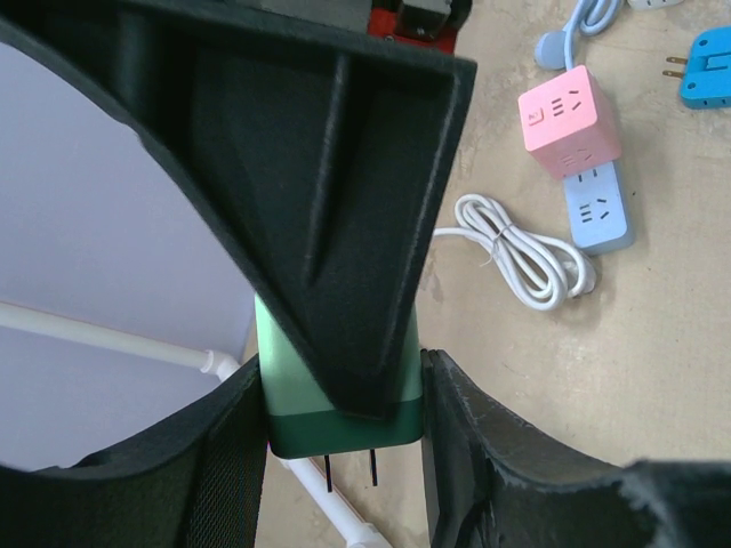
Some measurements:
Is the gripper currently to the right of the plug near (601, 228), so that it must move left? True or false?
False
How far ahead along the tool axis is the plug near (601, 228) from the TCP?
About 22 centimeters
